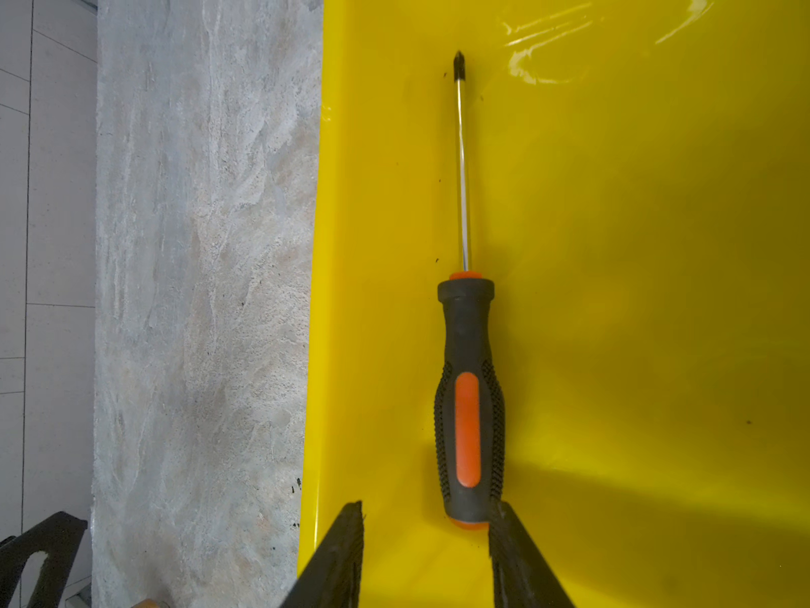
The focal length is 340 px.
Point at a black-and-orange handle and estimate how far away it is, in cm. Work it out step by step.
Location: (465, 400)
Endpoints: (435, 399), (503, 398)
Apparent size = √((503 - 435)² + (399 - 398)²) = 68 px
Physical size ≈ 2.7 cm
Distance from the camera = focal length × physical size / apparent size = 340 × 2.7 / 68 = 13.5 cm
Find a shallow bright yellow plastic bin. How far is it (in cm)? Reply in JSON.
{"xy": [693, 263], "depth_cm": 12.3}
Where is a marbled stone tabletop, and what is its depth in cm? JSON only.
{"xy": [194, 263], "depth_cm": 31.5}
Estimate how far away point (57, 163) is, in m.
0.454
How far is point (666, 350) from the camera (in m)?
0.127
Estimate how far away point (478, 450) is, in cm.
13.1
